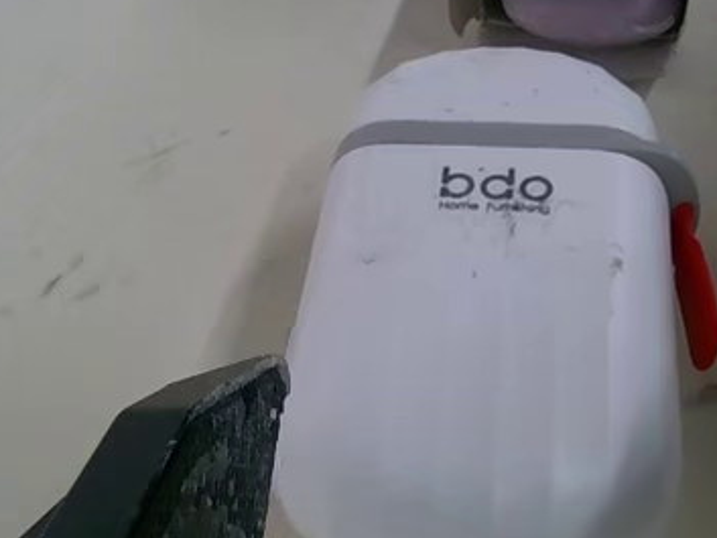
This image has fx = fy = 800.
**Question:** Let me know the depth of point x=364, y=506.
**Answer:** roughly 11 cm

**Question:** From the camera's point of view, which is nearer: point x=565, y=90 or point x=250, y=220?
**Answer:** point x=565, y=90

**Question:** Which object, point x=137, y=126 or point x=342, y=260, has more distance to the camera?
**Answer:** point x=137, y=126

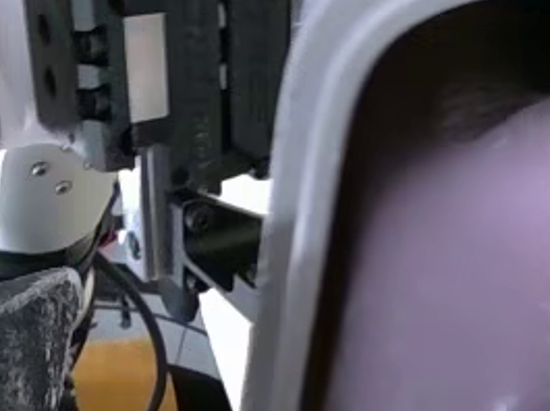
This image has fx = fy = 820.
**Question:** Let me know the depth of point x=183, y=1.
**Answer:** roughly 13 cm

**Question:** From the camera's point of view, which is nearer: the soap near x=501, y=370 or point x=131, y=84?
**Answer:** the soap near x=501, y=370

**Question:** Which object, point x=237, y=160 or point x=129, y=295, has more distance to the camera?
**Answer:** point x=129, y=295

